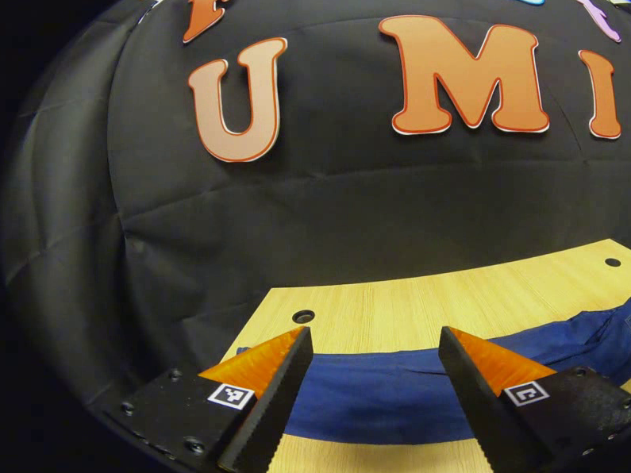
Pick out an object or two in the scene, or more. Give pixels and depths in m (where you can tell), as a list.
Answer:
- jeans [421,390]
- table [421,303]: 0.520 m

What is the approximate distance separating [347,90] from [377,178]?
0.731 ft

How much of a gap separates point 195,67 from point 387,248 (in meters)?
0.760

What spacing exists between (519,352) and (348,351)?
31.7cm

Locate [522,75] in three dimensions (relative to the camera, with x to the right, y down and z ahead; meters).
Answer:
(0.401, -0.384, 0.285)

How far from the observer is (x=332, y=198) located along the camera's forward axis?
56.8cm

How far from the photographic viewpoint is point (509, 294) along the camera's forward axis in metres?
0.405

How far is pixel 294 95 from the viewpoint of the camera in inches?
17.85

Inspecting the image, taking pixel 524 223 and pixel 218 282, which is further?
pixel 218 282

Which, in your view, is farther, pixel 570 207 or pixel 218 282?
pixel 218 282

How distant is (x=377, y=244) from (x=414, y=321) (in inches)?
9.05

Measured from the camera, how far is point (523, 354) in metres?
0.248

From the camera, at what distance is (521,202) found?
1.461 feet

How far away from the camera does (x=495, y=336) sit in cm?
32.9

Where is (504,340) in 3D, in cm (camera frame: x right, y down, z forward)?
(30.1, 20.8, 30.5)

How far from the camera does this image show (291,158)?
21.14 inches

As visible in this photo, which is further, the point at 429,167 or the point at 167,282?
the point at 167,282

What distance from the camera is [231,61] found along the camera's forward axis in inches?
17.65
